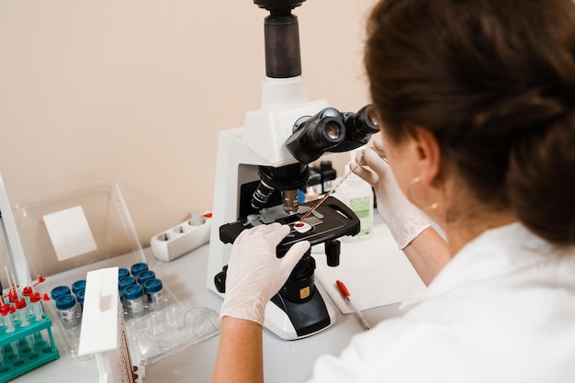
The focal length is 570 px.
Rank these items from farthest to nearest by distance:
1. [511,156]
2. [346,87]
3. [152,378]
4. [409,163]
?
[346,87]
[152,378]
[409,163]
[511,156]

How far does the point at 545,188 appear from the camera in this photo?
2.04 ft

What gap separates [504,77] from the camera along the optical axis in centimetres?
61

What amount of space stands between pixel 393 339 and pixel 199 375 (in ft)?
1.82

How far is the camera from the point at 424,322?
2.28 ft

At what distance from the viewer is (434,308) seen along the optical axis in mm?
718

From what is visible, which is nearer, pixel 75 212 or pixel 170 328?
pixel 170 328

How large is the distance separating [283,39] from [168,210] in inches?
30.1

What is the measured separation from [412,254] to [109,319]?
0.65m

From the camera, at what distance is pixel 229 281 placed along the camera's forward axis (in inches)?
43.2

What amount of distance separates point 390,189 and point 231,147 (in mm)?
376

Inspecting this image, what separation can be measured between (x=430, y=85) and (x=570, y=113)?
0.15 metres

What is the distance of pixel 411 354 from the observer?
0.68 meters

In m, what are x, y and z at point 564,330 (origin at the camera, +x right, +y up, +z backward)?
(0.33, -0.16, -0.67)

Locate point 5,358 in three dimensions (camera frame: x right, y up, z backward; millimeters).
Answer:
(-567, -337, -1144)

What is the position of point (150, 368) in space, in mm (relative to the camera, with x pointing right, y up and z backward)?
(-280, -361, -1156)

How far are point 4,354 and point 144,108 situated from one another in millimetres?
699

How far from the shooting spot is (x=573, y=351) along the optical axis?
2.18ft

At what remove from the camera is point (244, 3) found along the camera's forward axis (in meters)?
1.58

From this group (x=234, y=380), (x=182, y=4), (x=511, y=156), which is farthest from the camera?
(x=182, y=4)

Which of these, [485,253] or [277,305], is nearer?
[485,253]

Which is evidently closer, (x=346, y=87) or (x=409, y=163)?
(x=409, y=163)

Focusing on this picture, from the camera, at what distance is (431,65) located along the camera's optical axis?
0.64 meters
